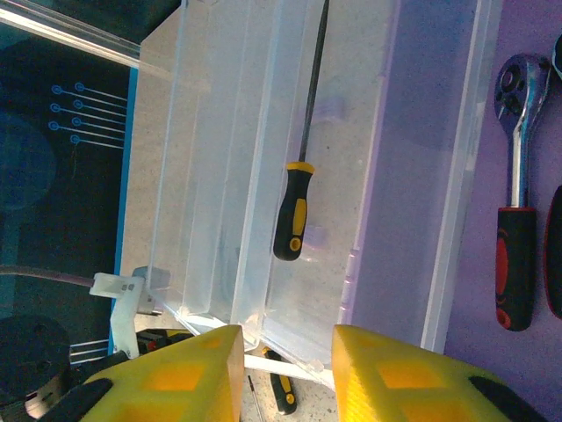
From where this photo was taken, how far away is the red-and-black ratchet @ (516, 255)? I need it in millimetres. 181 mm
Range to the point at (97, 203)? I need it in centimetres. 74.4 cm
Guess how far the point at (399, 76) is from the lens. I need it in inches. 7.8 in
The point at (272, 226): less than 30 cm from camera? yes
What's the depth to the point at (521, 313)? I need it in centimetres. 18.0 cm
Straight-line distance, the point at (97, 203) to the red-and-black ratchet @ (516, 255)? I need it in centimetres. 77.4 cm
